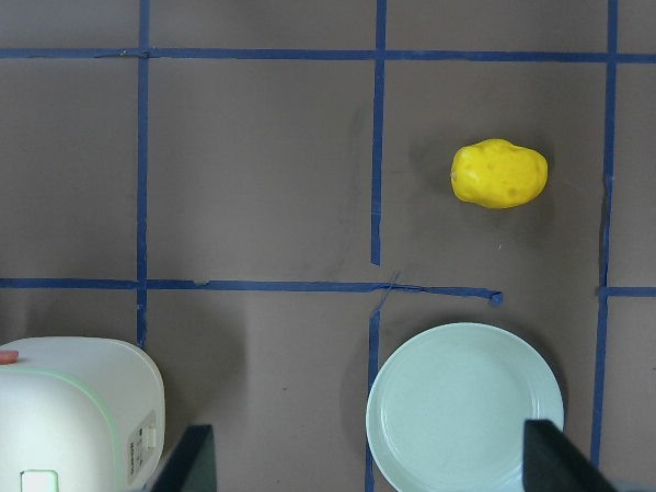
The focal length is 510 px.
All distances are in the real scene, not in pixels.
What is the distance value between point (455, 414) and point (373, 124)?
31.2cm

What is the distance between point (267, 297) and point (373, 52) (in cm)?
27.5

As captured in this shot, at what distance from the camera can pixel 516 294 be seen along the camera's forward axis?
52.5 cm

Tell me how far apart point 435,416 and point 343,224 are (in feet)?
0.730

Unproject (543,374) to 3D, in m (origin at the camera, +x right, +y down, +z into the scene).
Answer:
(0.220, 0.131, 0.513)

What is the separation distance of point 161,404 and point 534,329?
389mm

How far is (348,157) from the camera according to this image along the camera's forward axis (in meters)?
0.522

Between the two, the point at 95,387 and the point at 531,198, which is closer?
the point at 95,387

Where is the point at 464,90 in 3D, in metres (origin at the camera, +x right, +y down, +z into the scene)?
(0.140, -0.159, 0.515)

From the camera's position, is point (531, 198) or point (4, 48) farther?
point (4, 48)

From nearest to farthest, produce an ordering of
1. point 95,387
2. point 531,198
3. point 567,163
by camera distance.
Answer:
1. point 95,387
2. point 531,198
3. point 567,163

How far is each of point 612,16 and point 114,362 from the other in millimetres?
589

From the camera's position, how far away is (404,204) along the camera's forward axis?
523 millimetres

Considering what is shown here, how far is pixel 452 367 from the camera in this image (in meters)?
0.522

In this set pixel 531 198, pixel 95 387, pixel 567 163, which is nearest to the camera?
pixel 95 387

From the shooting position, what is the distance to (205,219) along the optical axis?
529mm

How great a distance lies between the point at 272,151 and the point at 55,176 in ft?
0.750

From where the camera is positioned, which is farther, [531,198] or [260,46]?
[260,46]

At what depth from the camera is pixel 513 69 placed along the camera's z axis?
0.513m

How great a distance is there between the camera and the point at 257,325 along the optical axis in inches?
20.99

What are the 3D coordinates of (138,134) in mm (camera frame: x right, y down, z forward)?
(-196, -116, 525)

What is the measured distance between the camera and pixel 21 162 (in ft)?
1.737

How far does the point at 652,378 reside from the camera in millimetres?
527
